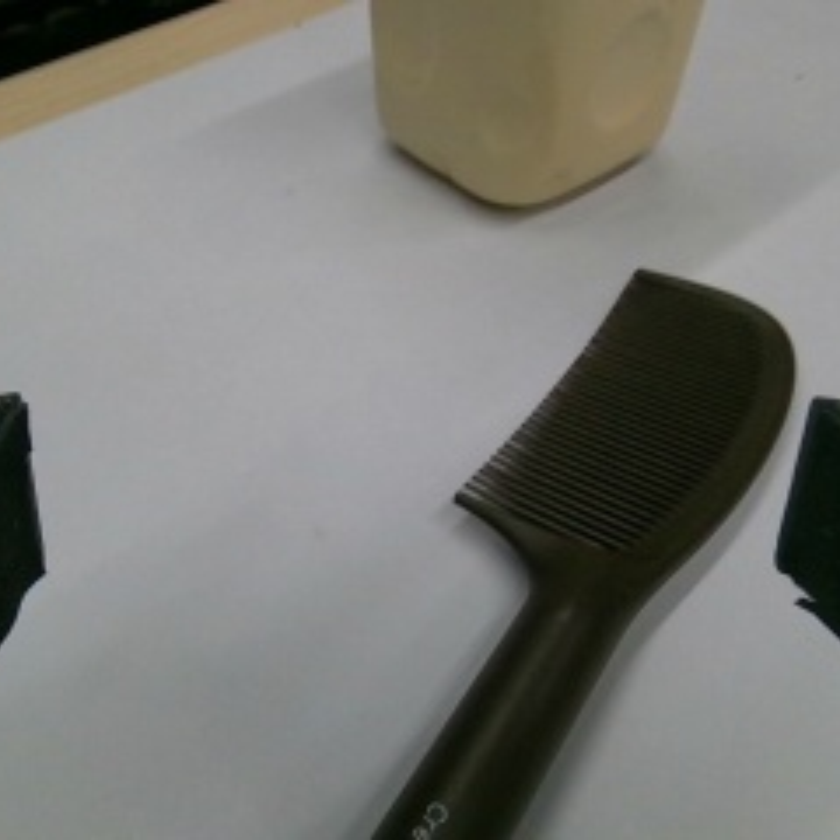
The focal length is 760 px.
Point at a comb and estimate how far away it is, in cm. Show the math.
Pixel: (610, 484)
Edges: (456, 497), (632, 617)
Span in the image = √((632 - 456)² + (617 - 497)²) = 213 px
Physical span ≈ 4.4 cm
Distance from the camera = focal length · physical span / span in the image = 760 · 4.4 / 213 = 15.7 cm
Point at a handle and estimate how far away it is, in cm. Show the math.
Pixel: (484, 768)
Edges: (469, 694), (554, 750)
Span in the image = √((554 - 469)² + (750 - 694)²) = 102 px
Physical span ≈ 1.7 cm
Distance from the camera = focal length · physical span / span in the image = 760 · 1.7 / 102 = 12.7 cm
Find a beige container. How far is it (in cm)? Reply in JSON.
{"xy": [530, 85], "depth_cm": 21.0}
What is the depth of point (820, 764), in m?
0.139
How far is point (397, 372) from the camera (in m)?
0.207
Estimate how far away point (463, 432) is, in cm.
19.3
